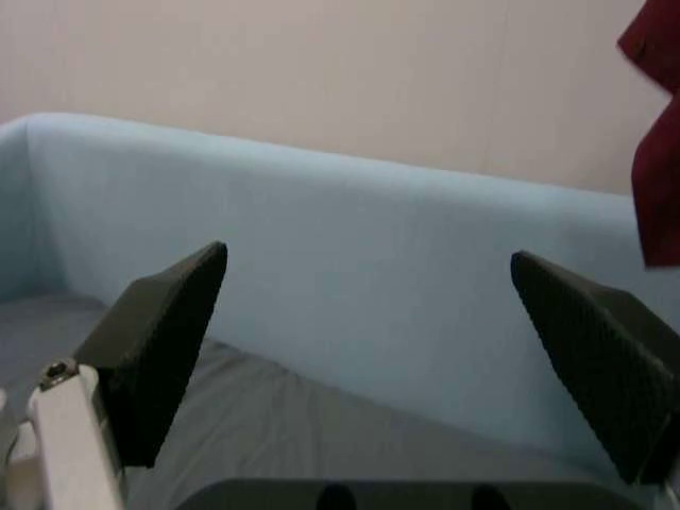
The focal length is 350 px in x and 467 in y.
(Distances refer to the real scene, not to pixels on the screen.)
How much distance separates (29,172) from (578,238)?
0.77 meters

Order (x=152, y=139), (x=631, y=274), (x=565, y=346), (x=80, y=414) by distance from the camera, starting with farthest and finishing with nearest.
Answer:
1. (x=152, y=139)
2. (x=631, y=274)
3. (x=565, y=346)
4. (x=80, y=414)

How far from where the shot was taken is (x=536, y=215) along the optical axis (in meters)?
0.34

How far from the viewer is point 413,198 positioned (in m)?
0.38

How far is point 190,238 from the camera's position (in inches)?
18.80

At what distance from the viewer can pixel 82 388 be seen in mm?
65

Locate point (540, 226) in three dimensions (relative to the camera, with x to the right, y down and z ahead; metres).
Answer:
(0.205, -0.022, 0.345)

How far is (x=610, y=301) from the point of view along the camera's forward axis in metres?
0.09

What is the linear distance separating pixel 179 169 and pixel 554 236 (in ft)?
1.49

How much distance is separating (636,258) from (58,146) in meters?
0.75

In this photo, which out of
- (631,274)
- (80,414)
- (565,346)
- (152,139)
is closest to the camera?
(80,414)

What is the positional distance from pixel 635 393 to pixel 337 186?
0.34 m

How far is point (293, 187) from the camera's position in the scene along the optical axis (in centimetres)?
41.9

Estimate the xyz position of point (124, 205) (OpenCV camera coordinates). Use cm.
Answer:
(-31.2, -5.6, 50.3)

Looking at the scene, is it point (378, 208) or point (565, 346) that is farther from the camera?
point (378, 208)

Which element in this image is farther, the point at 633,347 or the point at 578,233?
the point at 578,233

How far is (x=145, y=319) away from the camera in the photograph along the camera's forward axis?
3.18 inches

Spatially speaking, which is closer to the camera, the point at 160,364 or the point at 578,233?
the point at 160,364

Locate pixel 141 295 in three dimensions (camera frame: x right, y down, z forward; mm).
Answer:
(-50, 8, 88)

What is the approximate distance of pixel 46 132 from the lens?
53.0 cm

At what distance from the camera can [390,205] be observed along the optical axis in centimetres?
38.7

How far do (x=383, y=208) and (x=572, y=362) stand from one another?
302 mm

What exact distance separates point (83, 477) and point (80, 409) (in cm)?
1.1
